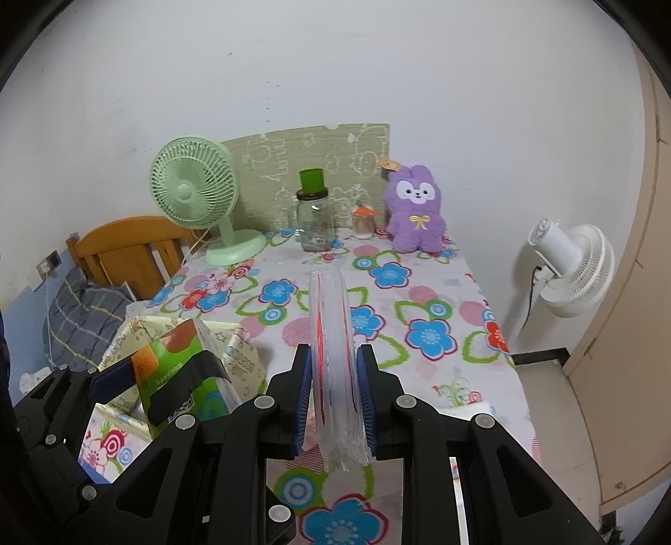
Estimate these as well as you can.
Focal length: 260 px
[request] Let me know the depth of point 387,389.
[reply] The camera is 8.8 cm from point 387,389.
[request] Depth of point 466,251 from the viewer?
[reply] It's roughly 70.9 cm from the lens.
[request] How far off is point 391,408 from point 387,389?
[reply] That's roughly 1.1 cm.
